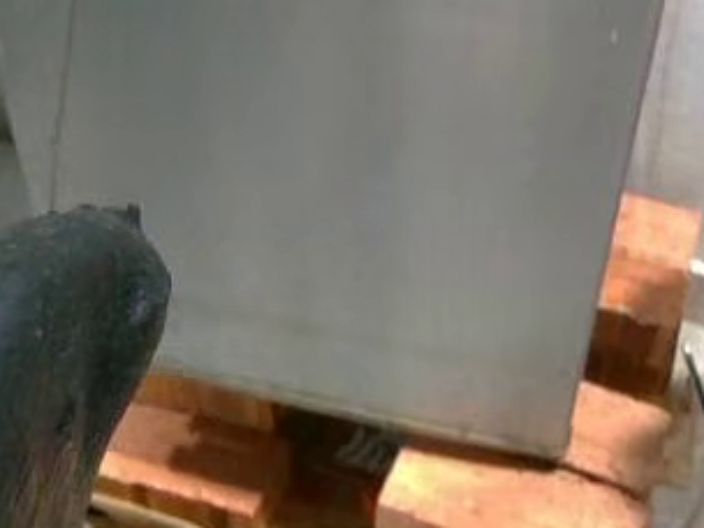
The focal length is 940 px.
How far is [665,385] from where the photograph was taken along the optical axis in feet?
3.215

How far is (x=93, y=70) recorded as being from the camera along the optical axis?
633 millimetres

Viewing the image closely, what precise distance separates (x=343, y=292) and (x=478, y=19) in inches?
10.09

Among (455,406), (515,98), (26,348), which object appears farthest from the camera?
(455,406)

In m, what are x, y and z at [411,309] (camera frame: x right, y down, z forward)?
(0.044, 0.033, 0.706)

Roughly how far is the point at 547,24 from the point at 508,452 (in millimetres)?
417

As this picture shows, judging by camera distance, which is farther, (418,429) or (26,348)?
(418,429)

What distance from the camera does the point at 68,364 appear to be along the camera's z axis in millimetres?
77

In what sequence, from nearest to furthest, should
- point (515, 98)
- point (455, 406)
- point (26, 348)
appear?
point (26, 348)
point (515, 98)
point (455, 406)

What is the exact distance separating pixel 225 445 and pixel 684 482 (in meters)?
0.472

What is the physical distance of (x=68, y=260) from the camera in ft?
0.265

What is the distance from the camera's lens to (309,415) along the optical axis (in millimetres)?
1029

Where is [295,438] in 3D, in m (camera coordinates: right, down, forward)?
(-0.060, 0.181, 0.991)

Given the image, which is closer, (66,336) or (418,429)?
(66,336)

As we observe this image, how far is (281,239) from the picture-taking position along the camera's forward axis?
2.262ft

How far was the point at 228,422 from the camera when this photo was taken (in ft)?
3.218

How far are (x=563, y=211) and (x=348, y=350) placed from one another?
0.228 meters

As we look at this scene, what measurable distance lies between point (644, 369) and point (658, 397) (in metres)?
0.036

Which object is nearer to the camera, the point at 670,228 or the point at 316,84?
the point at 316,84

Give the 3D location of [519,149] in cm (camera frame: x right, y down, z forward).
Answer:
(10.6, -7.3, 58.3)

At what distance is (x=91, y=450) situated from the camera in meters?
0.087

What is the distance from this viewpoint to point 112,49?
61.6cm

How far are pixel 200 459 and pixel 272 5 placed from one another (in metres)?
0.537
